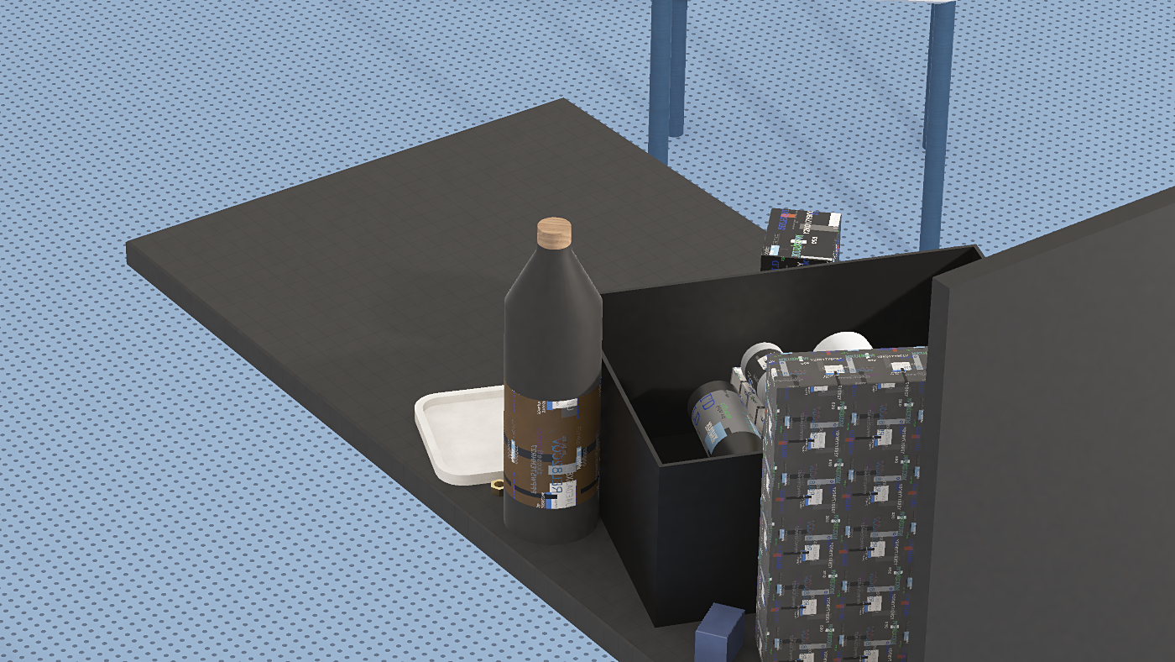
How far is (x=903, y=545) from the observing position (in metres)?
3.55

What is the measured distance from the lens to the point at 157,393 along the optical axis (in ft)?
17.90

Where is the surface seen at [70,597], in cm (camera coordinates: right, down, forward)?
(-63.2, 32.6, 505.2)

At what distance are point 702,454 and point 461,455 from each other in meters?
0.23

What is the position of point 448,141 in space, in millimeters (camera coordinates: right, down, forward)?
(-149, -203, 4433)

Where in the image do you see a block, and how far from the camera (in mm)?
[719, 634], 3596 mm

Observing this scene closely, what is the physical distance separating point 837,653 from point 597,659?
1373 mm

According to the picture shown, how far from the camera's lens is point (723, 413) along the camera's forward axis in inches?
148.57

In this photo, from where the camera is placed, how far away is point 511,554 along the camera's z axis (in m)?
3.77

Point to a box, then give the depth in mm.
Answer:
[839, 504], 3523 mm

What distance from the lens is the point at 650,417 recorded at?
3.92 metres

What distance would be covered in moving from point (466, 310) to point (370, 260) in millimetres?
140

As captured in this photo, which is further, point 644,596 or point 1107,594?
point 644,596

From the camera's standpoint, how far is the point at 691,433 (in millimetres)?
3937

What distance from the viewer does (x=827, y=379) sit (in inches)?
136.51

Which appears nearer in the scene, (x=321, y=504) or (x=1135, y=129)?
(x=321, y=504)

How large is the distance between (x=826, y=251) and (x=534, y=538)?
1.326 feet

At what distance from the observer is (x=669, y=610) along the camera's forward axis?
3.66 meters
